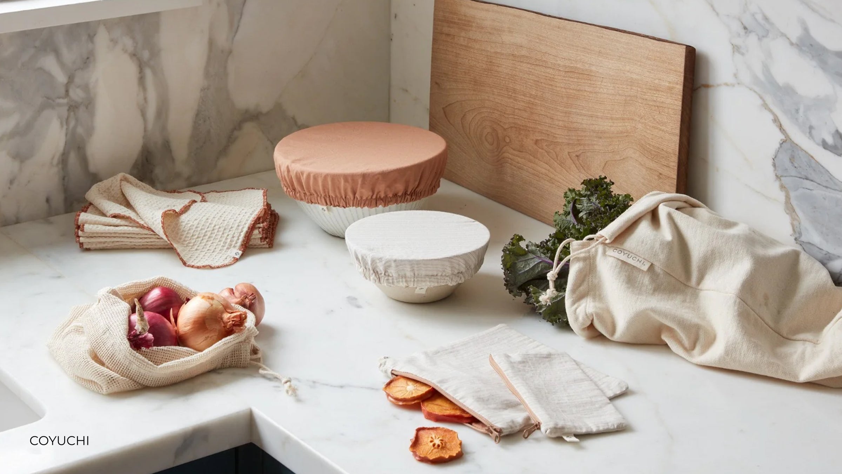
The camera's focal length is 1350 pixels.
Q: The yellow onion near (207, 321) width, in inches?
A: approx. 3.1 inches
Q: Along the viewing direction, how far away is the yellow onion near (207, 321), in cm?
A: approx. 156.4 centimeters
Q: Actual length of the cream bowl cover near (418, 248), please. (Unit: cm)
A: approx. 17.4 centimeters
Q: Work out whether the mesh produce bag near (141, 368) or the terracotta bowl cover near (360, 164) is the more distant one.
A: the terracotta bowl cover
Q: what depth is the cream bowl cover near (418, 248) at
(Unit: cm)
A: approx. 169.6 centimeters
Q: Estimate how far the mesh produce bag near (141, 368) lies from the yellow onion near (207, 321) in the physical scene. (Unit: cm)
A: approx. 10.0 centimeters
